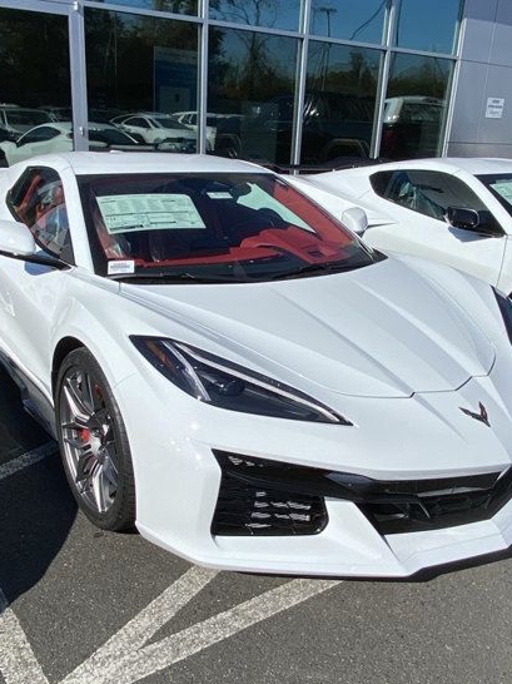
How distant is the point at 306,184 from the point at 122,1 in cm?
441

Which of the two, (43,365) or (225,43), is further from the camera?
(225,43)

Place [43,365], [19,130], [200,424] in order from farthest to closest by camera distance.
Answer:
1. [19,130]
2. [43,365]
3. [200,424]

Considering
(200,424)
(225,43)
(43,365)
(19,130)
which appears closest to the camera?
(200,424)

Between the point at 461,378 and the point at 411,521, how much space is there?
1.85ft

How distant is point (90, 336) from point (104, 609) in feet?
3.08

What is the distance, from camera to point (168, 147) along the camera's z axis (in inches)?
353

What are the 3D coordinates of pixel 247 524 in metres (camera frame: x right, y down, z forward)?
(-0.03, 0.55, 2.03)

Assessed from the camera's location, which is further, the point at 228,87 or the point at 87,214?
the point at 228,87

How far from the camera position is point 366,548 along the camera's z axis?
198cm

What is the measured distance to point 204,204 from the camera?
3.25 metres

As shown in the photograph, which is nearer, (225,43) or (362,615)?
(362,615)

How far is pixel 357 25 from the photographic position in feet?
33.9

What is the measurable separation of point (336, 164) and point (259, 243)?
3.39 m

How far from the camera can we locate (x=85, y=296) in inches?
103

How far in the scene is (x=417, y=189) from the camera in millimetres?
4991

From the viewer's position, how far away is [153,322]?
92.8 inches

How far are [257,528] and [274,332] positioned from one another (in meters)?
0.70

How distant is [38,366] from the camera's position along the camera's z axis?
2.93 meters

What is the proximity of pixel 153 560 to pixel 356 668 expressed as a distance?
83 centimetres

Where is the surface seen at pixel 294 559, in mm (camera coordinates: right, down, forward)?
(115, 645, 1979)

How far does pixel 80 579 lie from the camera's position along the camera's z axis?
2.35 meters

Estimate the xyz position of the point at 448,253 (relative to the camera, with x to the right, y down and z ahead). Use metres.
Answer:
(1.32, -0.60, 4.61)
